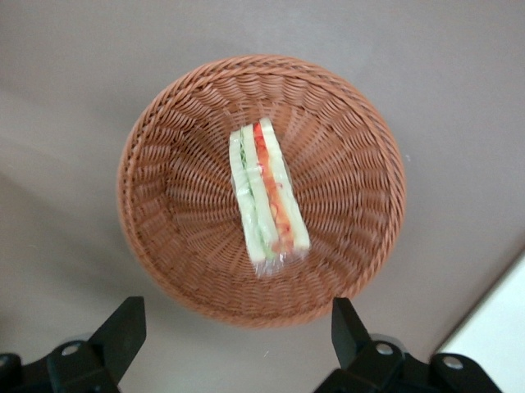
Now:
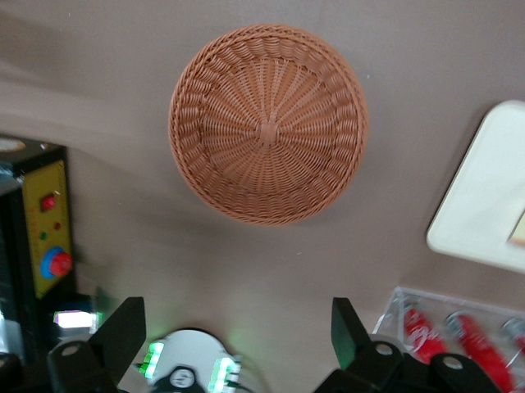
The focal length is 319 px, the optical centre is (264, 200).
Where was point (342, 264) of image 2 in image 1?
[319, 376]
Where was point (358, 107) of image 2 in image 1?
[395, 199]
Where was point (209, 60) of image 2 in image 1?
[201, 88]
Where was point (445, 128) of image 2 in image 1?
[487, 240]
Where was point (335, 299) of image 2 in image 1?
on the gripper
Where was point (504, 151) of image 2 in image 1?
out of view
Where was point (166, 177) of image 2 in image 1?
[106, 225]
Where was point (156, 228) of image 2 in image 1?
[79, 287]
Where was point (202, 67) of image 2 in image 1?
[187, 96]
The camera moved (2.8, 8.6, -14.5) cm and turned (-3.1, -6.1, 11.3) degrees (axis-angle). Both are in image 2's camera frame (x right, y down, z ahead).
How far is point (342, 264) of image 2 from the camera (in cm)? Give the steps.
In image 1: (319, 376)
Lens distortion: small
Without the rotation = (319, 376) rotated by (3.1, 6.1, -11.3) degrees = (385, 342)
Parallax in y = 342 - 264 = 78 px
Pixels from centre = 342 - 200 = 142 px
Depth = (focal length * move down - pixels from centre * move ahead) / parallax = (319 * 8.6 - 142 * (-14.5)) / 78 = (2743.4 - (-2059)) / 78 = 4802.4 / 78 = 61.6 cm
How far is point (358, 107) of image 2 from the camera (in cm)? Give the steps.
In image 1: (395, 199)
Lens distortion: small
Without the rotation = (395, 199) rotated by (3.1, 6.1, -11.3) degrees = (432, 151)
Parallax in x = 432 - 358 = 74 px
Pixels from centre = 432 - 264 = 168 px
Depth = (focal length * move right - pixels from centre * move ahead) / parallax = (319 * 2.8 - 168 * (-14.5)) / 74 = (893.2 - (-2436)) / 74 = 3329.2 / 74 = 45.0 cm
